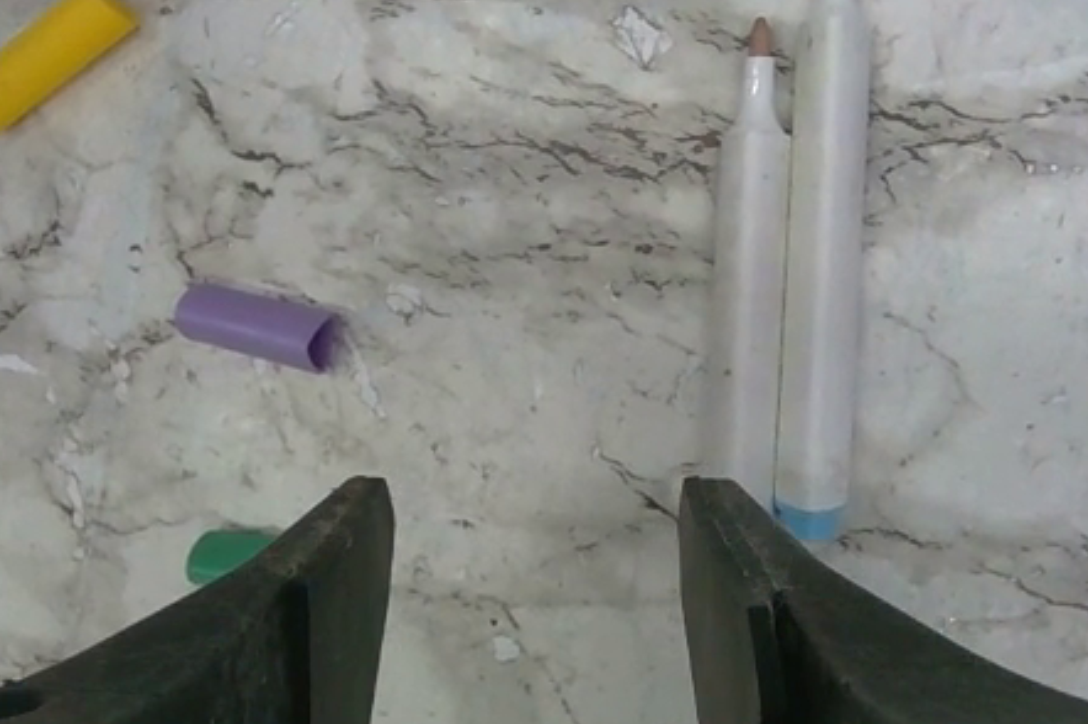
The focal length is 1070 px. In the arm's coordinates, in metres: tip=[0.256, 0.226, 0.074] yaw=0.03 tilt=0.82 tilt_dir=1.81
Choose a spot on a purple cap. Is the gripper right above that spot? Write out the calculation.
Purple cap: pixel (257, 326)
Spot straight below the gripper: (617, 439)
Gap right in the picture ≈ -0.070 m
Gap up in the picture ≈ 0.022 m
Picture right, in the arm's axes = (cos(yaw), sin(yaw)) = (cos(0.03), sin(0.03)) = (1.000, 0.030)
Picture up, in the arm's axes = (-sin(yaw), cos(yaw)) = (-0.030, 1.000)
Move = gap right × picture right + gap up × picture up = -0.070 × (1.000, 0.030) + 0.022 × (-0.030, 1.000) = (-0.071, 0.020) m
New position = tip + move = (0.256, 0.226) + (-0.071, 0.020) = (0.185, 0.246) m
Distance to move = √((-0.071)² + 0.020²) = 0.074 m
Lined up (within 0.02 m)? 0.074 ≥ 0.02, so no
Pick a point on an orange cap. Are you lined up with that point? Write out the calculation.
Orange cap: pixel (45, 55)
Spot straight below the gripper: (617, 439)
Gap right in the picture ≈ -0.115 m
Gap up in the picture ≈ 0.076 m
Picture right, in the arm's axes = (cos(yaw), sin(yaw)) = (cos(0.03), sin(0.03)) = (1.000, 0.030)
Picture up, in the arm's axes = (-sin(yaw), cos(yaw)) = (-0.030, 1.000)
Move = gap right × picture right + gap up × picture up = -0.115 × (1.000, 0.030) + 0.076 × (-0.030, 1.000) = (-0.117, 0.073) m
New position = tip + move = (0.256, 0.226) + (-0.117, 0.073) = (0.139, 0.299) m
Distance to move = √((-0.117)² + 0.073²) = 0.138 m
Lined up (within 0.02 m)? 0.138 ≥ 0.02, so no
